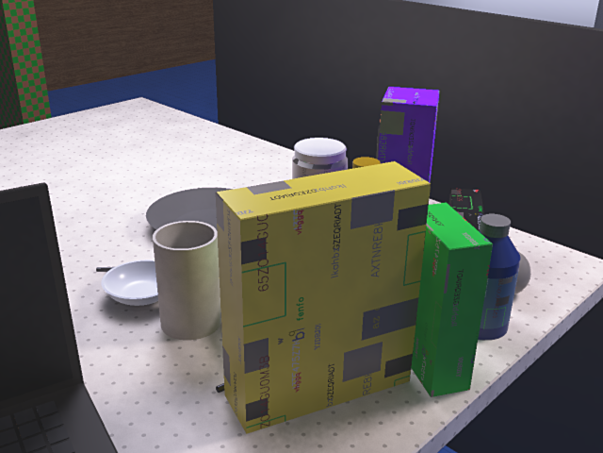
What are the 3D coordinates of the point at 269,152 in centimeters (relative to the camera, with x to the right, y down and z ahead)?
(-5.7, -13.4, 124.7)

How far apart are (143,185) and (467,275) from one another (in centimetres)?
65.1

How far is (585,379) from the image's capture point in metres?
1.243

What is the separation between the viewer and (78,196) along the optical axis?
3.483ft

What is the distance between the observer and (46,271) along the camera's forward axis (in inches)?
23.64

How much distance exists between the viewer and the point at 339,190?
1.858 ft

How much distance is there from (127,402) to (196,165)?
0.603 metres

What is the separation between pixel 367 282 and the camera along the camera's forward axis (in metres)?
0.598

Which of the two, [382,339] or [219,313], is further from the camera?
[219,313]

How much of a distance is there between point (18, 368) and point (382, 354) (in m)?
0.330

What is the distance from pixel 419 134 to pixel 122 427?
1.593ft

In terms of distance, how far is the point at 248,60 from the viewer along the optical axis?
1.604 metres

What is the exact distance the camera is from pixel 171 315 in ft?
2.375

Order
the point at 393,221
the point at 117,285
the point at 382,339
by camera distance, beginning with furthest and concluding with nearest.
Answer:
the point at 117,285
the point at 382,339
the point at 393,221

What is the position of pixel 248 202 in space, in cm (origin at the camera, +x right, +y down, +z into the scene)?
(-4.2, -1.9, 54.2)

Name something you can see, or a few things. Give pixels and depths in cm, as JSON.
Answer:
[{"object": "bowl", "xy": [132, 282], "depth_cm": 82.8}, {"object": "box", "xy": [318, 289], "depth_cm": 57.7}, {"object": "mug", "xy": [187, 279], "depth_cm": 70.1}]

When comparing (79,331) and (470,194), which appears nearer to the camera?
(79,331)

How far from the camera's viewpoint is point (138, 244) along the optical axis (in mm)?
924
